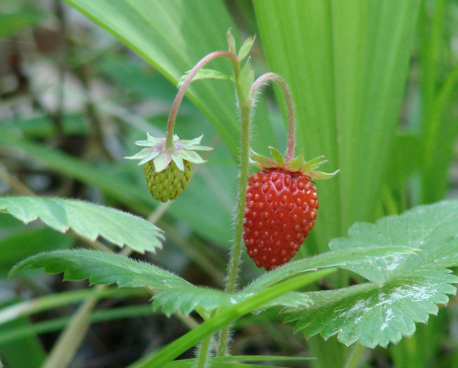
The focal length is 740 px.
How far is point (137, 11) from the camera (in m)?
0.13
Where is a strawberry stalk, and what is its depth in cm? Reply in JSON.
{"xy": [185, 86], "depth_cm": 10.4}
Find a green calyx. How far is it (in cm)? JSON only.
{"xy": [291, 164], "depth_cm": 11.8}
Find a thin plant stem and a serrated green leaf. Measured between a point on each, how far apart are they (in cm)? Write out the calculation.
Thin plant stem: pixel (238, 214), depth ≈ 11.1 cm
Serrated green leaf: pixel (101, 268), depth ≈ 10.4 cm
Difference across the image ≈ 2.1 cm
Depth difference = 11.1 − 10.4 = 0.7 cm
Total distance = √(difference across the image² + depth difference²) = √(2.1² + 0.7²) = 2.2 cm
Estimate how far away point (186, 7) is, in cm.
13.9
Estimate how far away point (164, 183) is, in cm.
10.8
